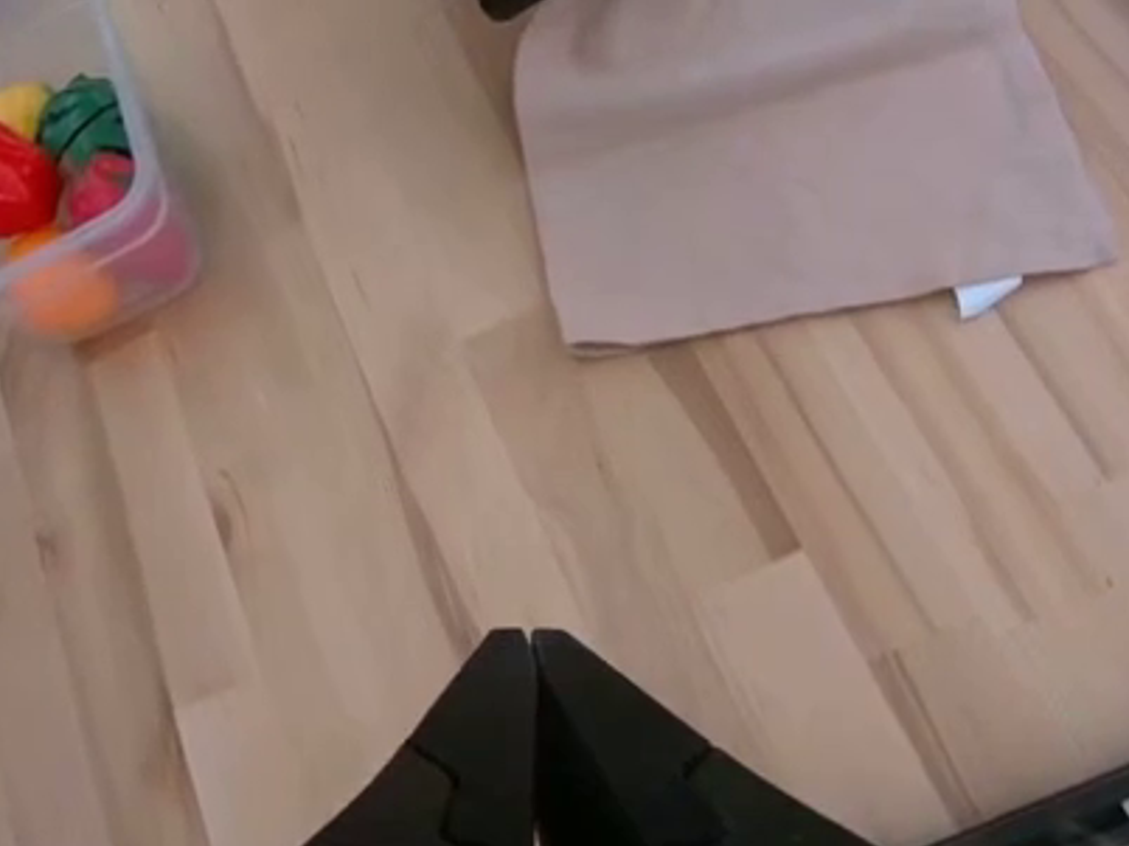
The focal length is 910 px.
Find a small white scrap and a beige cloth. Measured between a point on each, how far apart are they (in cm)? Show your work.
Small white scrap: at (987, 293), depth ≈ 37.5 cm
Beige cloth: at (801, 153), depth ≈ 40.8 cm
Offset in the image plane ≈ 9.6 cm
Depth offset = 40.8 - 37.5 = 3.3 cm
Straight-line distance = sqrt(offset in the image plane^2 + depth offset^2) = sqrt(9.6^2 + 3.3^2) = 10.2 cm
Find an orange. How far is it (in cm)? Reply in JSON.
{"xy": [63, 293], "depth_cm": 42.3}
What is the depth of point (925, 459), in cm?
37.0
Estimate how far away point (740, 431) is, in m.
0.39
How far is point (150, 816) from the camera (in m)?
0.40
